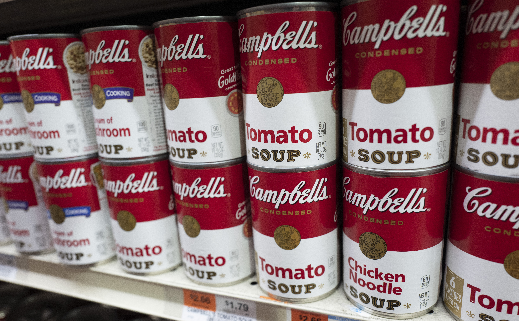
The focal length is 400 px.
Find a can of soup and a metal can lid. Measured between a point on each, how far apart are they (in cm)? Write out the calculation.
Can of soup: at (201, 88), depth ≈ 28.9 cm
Metal can lid: at (195, 19), depth ≈ 27.8 cm
Difference across the image ≈ 4.6 cm
Depth difference = 28.9 − 27.8 = 1.1 cm
Total distance = √(difference across the image² + depth difference²) = √(4.6² + 1.1²) = 4.7 cm
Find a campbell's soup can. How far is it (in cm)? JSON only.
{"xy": [393, 238], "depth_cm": 26.6}
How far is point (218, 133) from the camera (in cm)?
29.9
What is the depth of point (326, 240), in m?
0.297
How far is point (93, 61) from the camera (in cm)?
31.6
